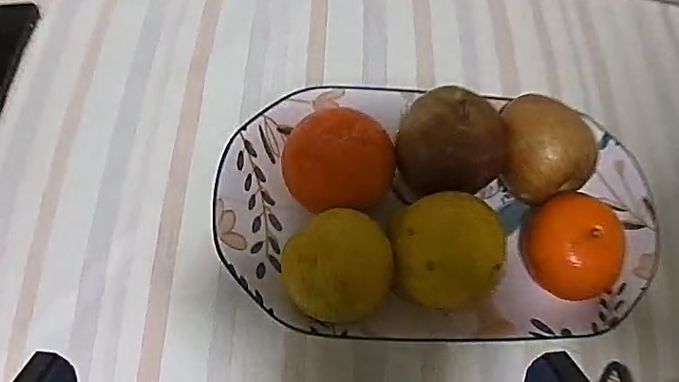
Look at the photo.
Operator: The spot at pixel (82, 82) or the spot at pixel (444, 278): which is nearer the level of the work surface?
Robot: the spot at pixel (82, 82)
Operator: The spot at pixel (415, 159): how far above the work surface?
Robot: 5.2 centimetres
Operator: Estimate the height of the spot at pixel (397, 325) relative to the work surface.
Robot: 2.7 centimetres
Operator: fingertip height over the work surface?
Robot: 19.4 centimetres
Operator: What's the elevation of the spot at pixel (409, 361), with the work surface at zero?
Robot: 0.0 centimetres
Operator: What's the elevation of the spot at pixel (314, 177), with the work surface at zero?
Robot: 5.0 centimetres
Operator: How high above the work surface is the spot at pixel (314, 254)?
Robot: 5.9 centimetres
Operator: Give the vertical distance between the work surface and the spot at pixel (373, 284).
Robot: 5.2 centimetres
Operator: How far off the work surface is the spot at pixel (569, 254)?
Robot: 5.1 centimetres
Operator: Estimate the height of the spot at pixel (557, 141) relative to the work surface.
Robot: 6.6 centimetres
